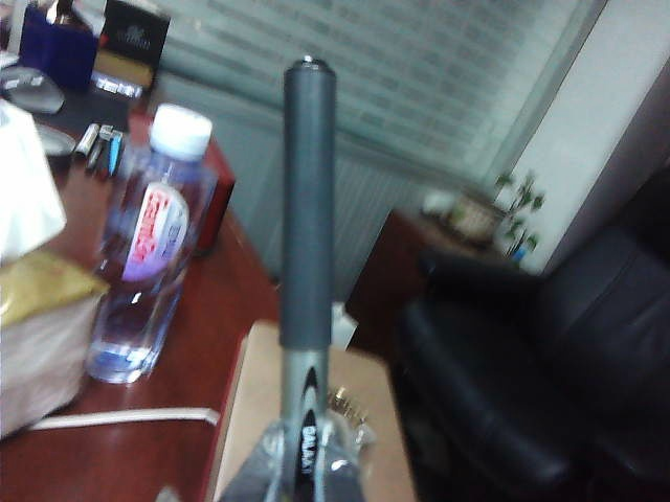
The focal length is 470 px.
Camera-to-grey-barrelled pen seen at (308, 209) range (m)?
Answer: ~0.1 m
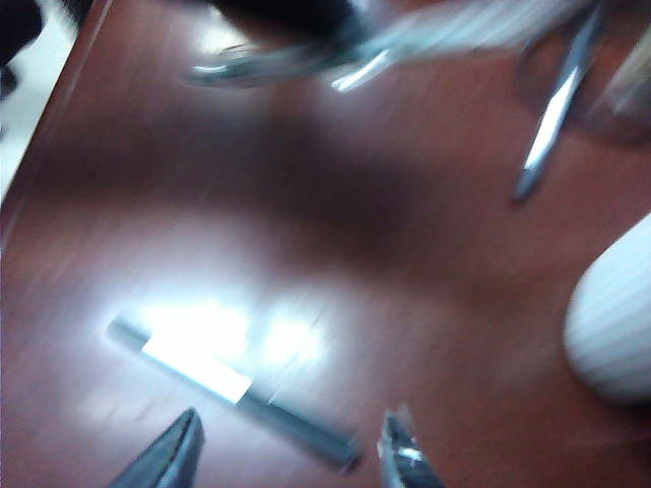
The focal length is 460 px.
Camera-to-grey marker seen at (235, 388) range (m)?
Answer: ~0.2 m
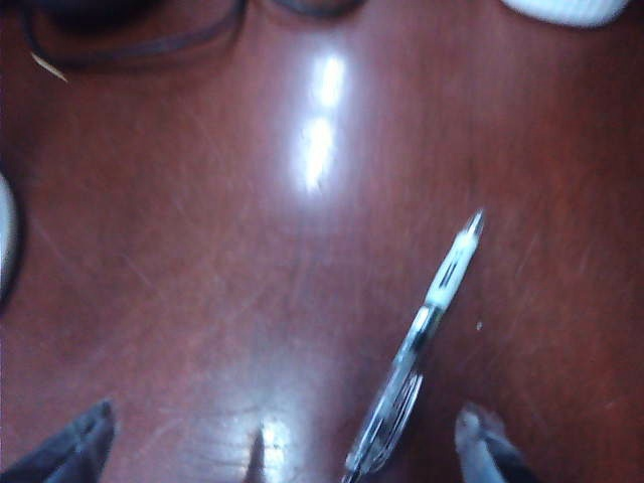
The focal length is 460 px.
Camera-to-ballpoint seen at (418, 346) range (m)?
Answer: ~0.2 m
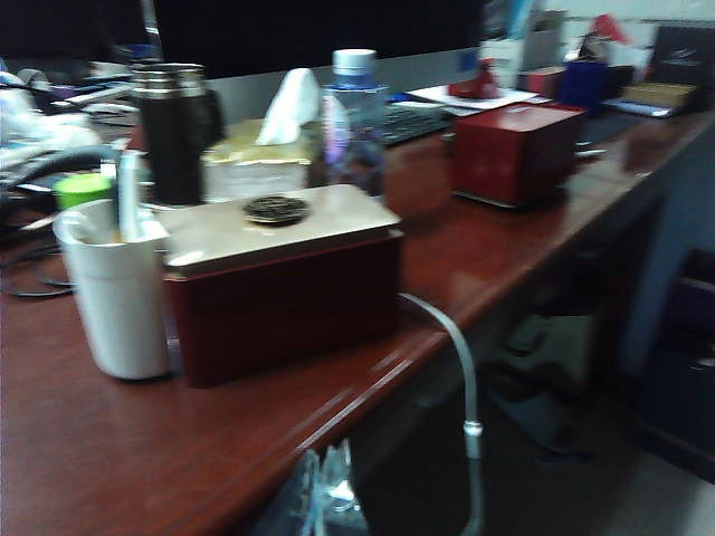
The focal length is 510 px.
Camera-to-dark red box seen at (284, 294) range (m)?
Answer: ~0.3 m
